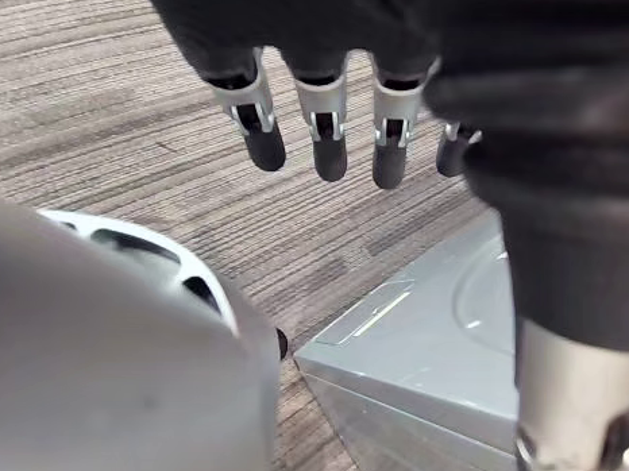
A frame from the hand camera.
Q1. Estimate the camera's range to point <251, 234>.
A1. In this image, the depth of point <251, 234> is roughly 585 mm.

Q2. How much distance separates the camera from point <593, 386>?
A2. The estimated depth of point <593, 386> from the camera is 57 mm.

Q3. How far does the camera sit from point <381, 154>?
A3. The camera sees point <381, 154> at a depth of 181 mm.

Q4. How far is it from point <251, 234> over to point <521, 414>?
A4. The distance of point <251, 234> from point <521, 414> is about 527 mm.

Q5. From the camera's point of view, is point <91, 462> or point <521, 414> farther away?
A5. From the camera's viewpoint, the farther of point <521, 414> and point <91, 462> is point <91, 462>.

Q6. So how far away from us is point <454, 432> in this picture?
A6. From the viewpoint of this photo, point <454, 432> is 247 mm away.

